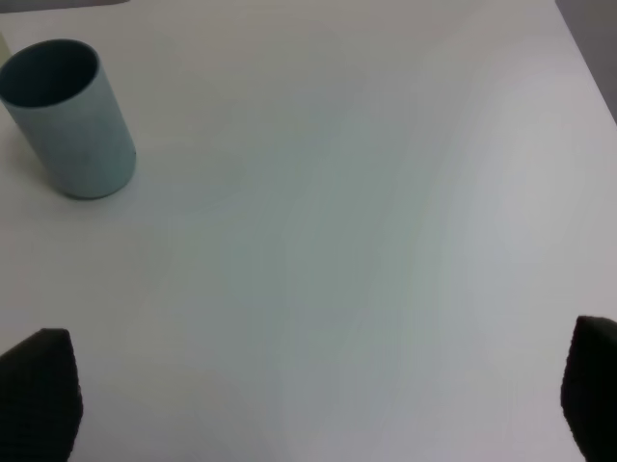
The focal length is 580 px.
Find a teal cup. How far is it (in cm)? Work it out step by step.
Pixel: (56, 93)
Edge pixels: (36, 45), (97, 197)
Size in the image = sqrt((97 - 36)^2 + (197 - 45)^2) = 164 px
True size ≈ 11.2 cm
Distance = focal length * true size / size in the image = 580 * 11.2 / 164 = 39.6 cm
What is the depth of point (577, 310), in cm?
37.1
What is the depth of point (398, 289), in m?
0.385
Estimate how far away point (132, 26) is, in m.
0.571
